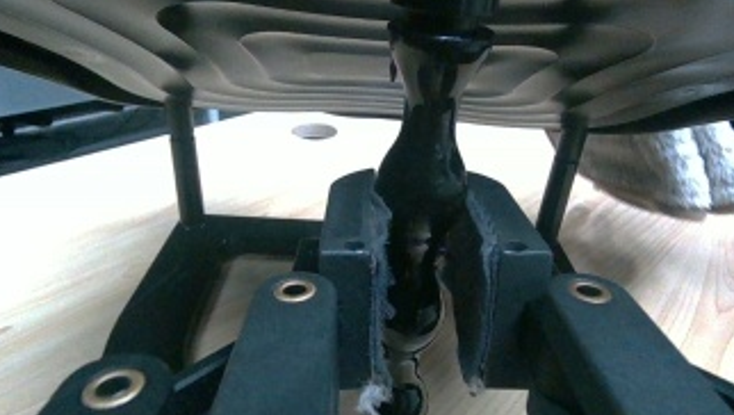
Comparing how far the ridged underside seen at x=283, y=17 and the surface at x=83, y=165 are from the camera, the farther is the surface at x=83, y=165.
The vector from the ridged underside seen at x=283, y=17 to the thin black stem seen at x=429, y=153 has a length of 41 mm.
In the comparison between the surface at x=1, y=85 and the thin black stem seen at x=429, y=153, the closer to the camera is the thin black stem seen at x=429, y=153.
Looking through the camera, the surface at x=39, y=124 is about 1921 mm away.
